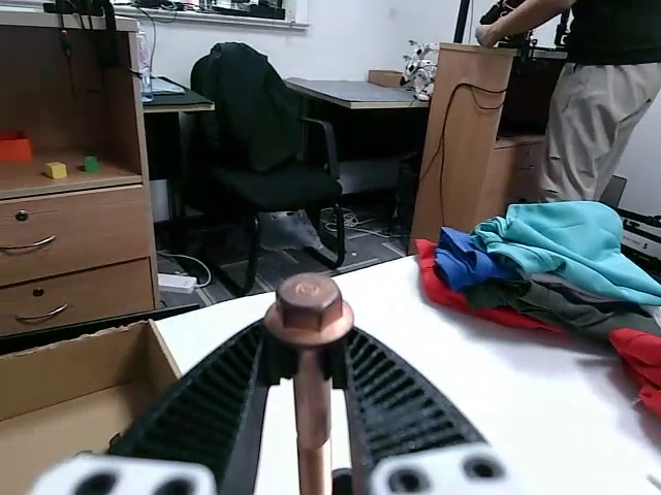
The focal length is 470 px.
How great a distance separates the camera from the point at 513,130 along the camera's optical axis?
2.048 meters

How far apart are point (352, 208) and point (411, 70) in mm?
836

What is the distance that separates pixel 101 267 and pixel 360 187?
1778mm

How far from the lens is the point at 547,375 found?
1.354ft

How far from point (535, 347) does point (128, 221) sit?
955 millimetres

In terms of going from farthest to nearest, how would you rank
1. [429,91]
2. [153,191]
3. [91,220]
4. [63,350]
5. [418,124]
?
[418,124] > [429,91] > [153,191] > [91,220] > [63,350]

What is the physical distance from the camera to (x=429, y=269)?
1.746ft

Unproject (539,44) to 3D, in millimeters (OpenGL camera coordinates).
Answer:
(914, 887, -2051)

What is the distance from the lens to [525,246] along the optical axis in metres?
0.450

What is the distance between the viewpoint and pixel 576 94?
1450 millimetres

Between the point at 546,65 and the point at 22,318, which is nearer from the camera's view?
the point at 22,318

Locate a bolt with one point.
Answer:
(308, 309)

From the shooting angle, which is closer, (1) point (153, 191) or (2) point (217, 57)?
(2) point (217, 57)

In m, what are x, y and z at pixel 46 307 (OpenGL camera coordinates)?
(-0.662, -0.142, -1.092)

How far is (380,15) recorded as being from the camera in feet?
7.870

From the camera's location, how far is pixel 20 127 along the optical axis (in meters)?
1.166

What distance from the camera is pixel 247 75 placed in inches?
70.87

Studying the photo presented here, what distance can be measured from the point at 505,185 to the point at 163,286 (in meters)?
1.445
